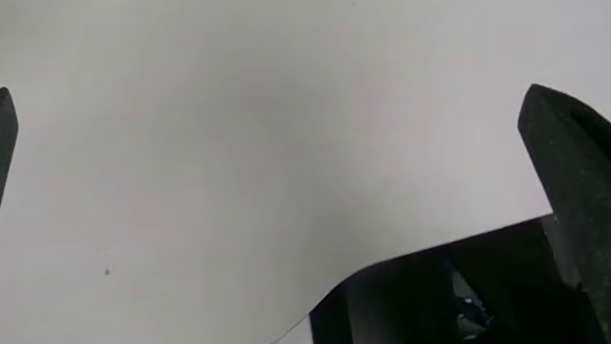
- For this image, determine the depth of point (422, 183).
- It's about 0.310 m away.
- How far away from the viewer does point (172, 207) sit?
- Looks like 0.265 m.
- how about point (317, 247), is it farther than 0.1 m from the camera
Reply YES or NO.
- YES
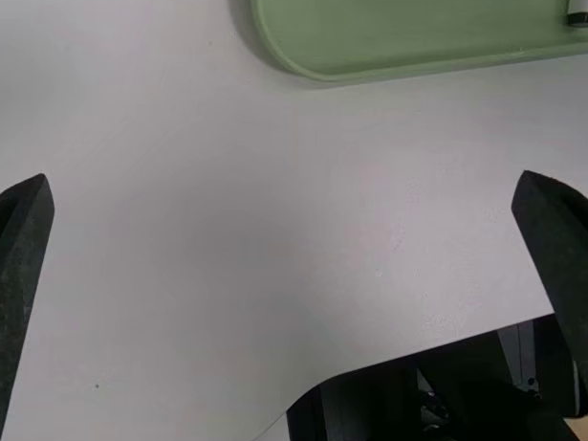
- For this image, determine the depth of point (58, 309).
- It's about 0.253 m away.
- How far away from the viewer does point (133, 422) sit?
- Looks like 0.274 m.
- how about point (407, 152), is it farther than 0.7 m from the camera
Reply YES or NO.
- NO
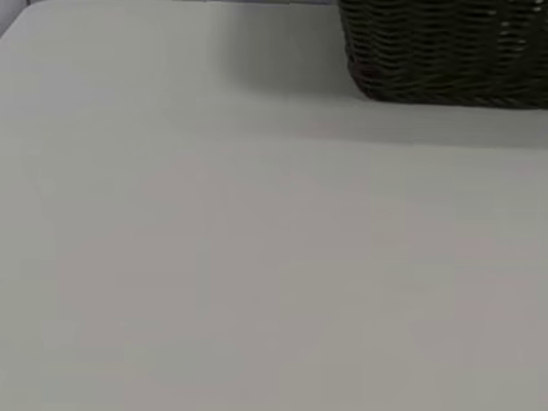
- For this image, determine the depth of point (547, 61).
- It's about 0.486 m away.
- How far away from the viewer does point (120, 268) sit?
- Looks like 0.378 m.
- how about point (8, 107), is it farther than 1 m from the camera
Reply YES or NO.
- NO
